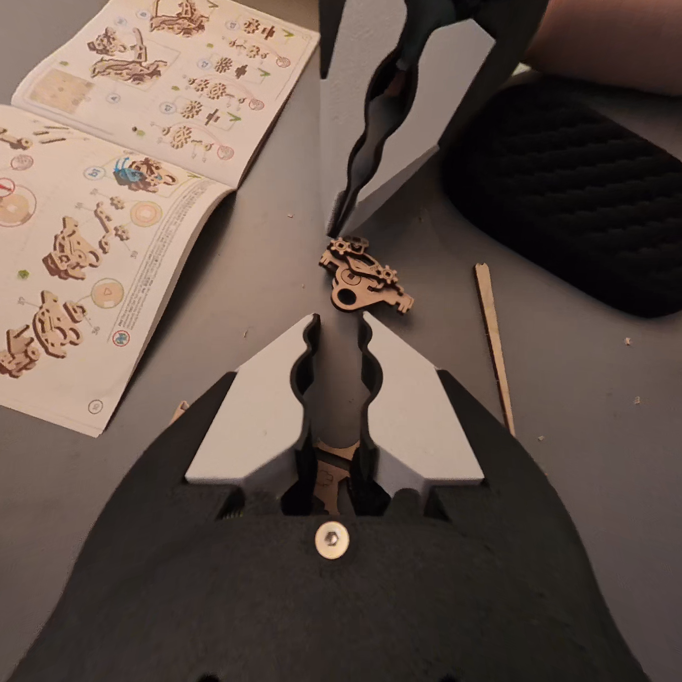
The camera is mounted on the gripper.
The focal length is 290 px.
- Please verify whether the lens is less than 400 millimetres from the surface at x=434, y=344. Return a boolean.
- True
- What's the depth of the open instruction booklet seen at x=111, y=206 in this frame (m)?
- 0.146 metres, roughly.
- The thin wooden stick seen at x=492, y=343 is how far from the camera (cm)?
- About 16.5 centimetres.
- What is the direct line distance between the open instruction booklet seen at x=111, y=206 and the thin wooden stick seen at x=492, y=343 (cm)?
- Close to 21.7 centimetres.
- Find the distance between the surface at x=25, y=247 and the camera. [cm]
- Looks like 13.9 centimetres.
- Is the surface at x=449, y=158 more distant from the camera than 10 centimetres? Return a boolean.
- True
